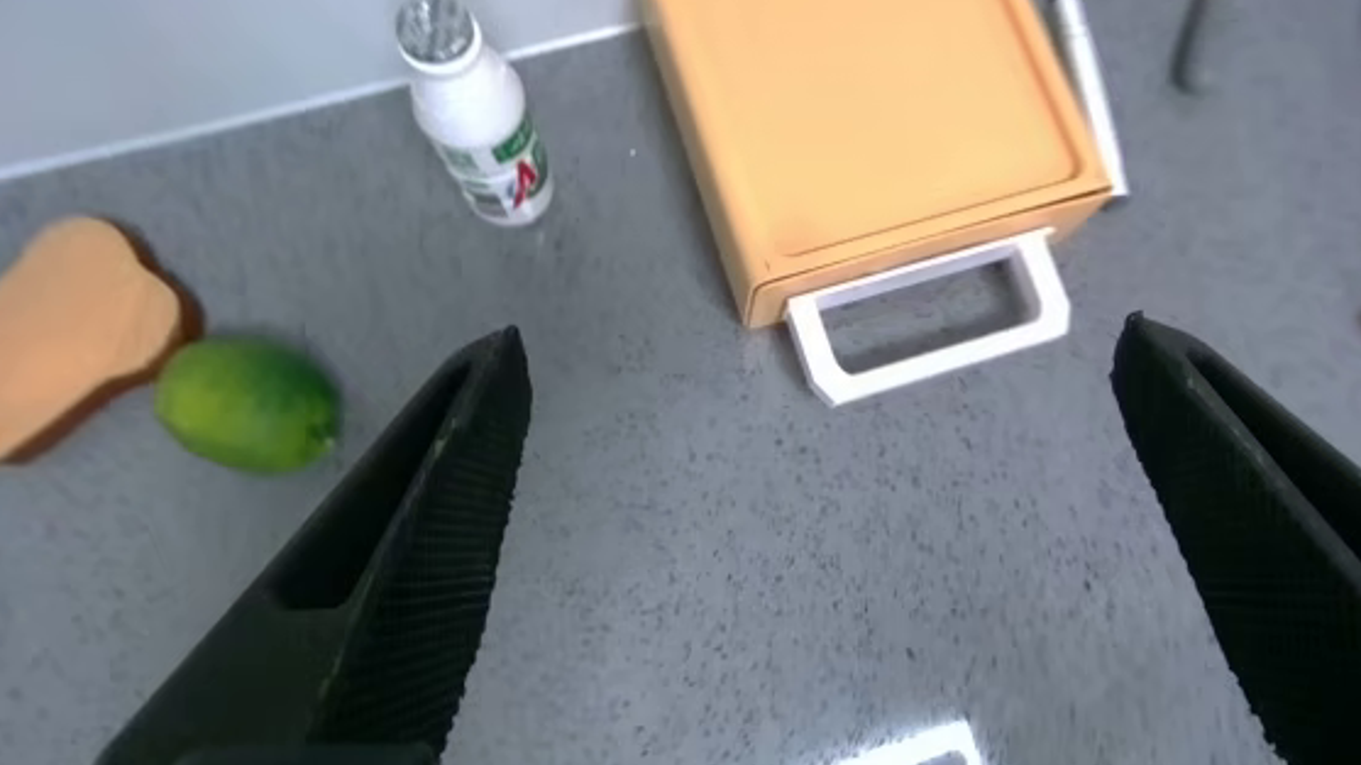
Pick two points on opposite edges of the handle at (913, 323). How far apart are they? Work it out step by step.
Actual span ≈ 14.6 cm
Endpoints: (799, 356), (1058, 282)
Apparent span = √((1058 − 799)² + (356 − 282)²) = 269 px
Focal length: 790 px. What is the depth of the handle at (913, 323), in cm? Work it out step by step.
Depth = focal length × actual span ÷ apparent span = 790 × 14.6 ÷ 269 = 42.9 cm
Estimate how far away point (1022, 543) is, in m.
0.43
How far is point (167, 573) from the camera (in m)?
0.40
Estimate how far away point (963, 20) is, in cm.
41.9
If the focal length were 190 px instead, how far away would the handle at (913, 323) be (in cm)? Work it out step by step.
Depth = focal length × actual span ÷ apparent span = 190 × 14.6 ÷ 269 = 10.3 cm
